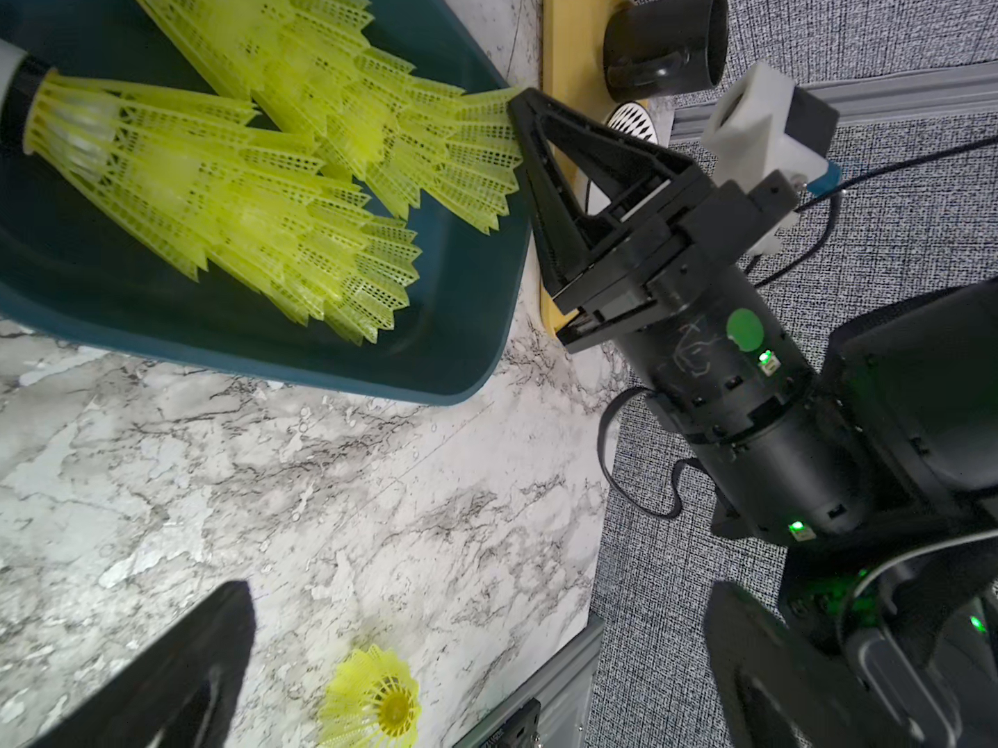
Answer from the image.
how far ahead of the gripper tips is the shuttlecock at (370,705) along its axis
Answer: Estimated 110 mm.
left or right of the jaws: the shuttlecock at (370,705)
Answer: The shuttlecock at (370,705)? left.
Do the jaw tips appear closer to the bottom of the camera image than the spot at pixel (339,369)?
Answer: Yes.
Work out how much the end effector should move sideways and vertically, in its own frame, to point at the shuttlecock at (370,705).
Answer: Shift 65 mm to the left and 253 mm down.
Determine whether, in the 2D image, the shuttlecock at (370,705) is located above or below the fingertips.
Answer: The shuttlecock at (370,705) appears below the fingertips in the 2D image.
